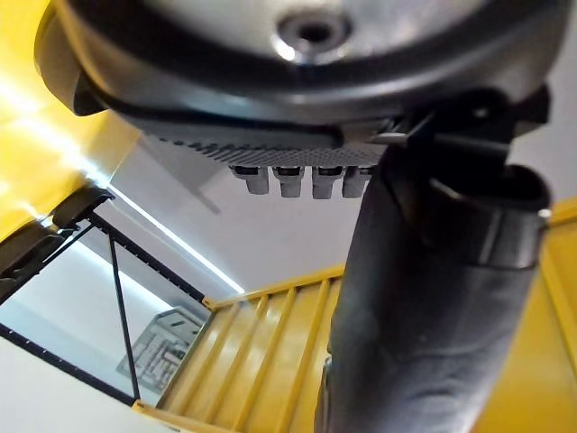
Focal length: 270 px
From the lens, the point at [461, 255] is about five centimetres away.
The z-distance from the camera to the point at [379, 45] is four centimetres.
The camera is separated from the point at [283, 152] by six centimetres.
The distance from the camera to the point at [346, 413] comes out to eight centimetres.
The point at [59, 227] is at a depth of seventy-four centimetres.
